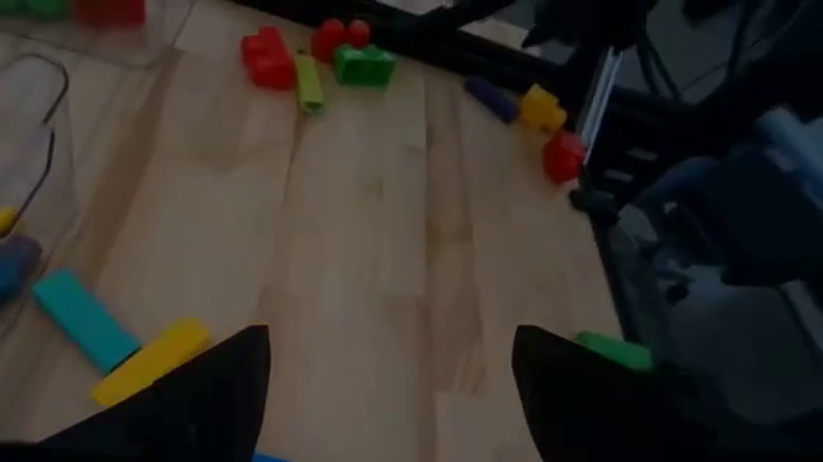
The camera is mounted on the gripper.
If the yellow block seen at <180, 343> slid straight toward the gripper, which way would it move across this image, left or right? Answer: right
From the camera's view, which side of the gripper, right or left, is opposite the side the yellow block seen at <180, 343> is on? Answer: right
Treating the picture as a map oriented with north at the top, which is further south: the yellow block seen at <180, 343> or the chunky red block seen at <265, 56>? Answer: the yellow block
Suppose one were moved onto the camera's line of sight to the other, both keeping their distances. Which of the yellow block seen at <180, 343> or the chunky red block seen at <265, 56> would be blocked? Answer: the chunky red block
